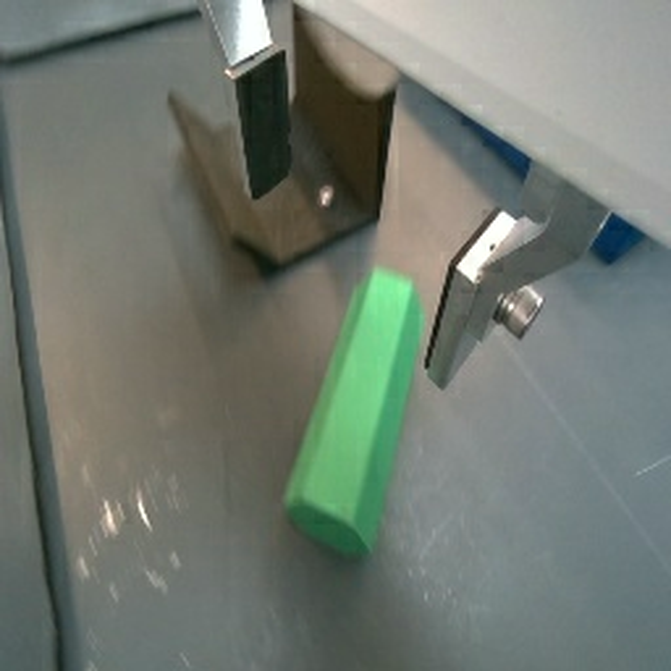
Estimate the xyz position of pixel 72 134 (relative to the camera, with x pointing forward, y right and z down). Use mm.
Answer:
(318, -201, -118)

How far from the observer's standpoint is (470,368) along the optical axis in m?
0.233

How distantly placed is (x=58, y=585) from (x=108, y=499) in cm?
3.2

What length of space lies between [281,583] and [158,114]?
29.1cm

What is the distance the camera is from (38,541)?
17.8cm

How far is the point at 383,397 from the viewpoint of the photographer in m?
0.184

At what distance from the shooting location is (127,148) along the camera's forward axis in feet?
1.026

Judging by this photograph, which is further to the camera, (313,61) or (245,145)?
(313,61)

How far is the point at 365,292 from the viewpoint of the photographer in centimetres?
21.1

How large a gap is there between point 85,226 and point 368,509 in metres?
0.236

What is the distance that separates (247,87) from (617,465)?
224 millimetres

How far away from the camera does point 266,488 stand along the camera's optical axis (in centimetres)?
20.0

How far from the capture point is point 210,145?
0.284 metres

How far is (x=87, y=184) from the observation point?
0.960 feet

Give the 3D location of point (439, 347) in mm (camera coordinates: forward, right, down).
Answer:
(129, 35, 3)

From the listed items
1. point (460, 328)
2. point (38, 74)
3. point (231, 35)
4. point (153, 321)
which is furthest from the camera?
point (38, 74)

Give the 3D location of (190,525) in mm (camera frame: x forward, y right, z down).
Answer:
(191, -65, 67)

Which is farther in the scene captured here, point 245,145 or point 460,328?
point 245,145

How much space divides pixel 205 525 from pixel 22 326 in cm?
14.9

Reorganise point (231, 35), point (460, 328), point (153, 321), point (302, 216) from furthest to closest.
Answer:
1. point (302, 216)
2. point (153, 321)
3. point (231, 35)
4. point (460, 328)

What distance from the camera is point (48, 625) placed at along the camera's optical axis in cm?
16.5

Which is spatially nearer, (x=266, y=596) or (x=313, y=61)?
(x=266, y=596)

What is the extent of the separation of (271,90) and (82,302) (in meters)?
0.167
